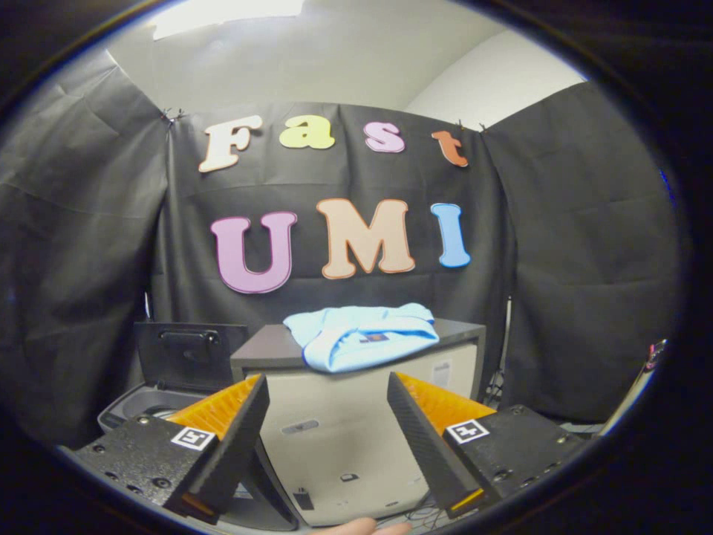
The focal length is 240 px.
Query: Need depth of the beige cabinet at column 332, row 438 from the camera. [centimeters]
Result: 26.4 centimeters
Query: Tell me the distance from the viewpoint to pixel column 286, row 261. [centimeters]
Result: 77.5 centimeters
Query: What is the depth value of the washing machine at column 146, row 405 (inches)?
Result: 13.4 inches
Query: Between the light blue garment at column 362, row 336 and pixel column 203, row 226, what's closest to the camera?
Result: the light blue garment at column 362, row 336
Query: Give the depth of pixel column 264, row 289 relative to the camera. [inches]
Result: 30.0 inches
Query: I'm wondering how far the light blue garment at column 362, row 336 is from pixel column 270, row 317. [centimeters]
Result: 54.9 centimeters
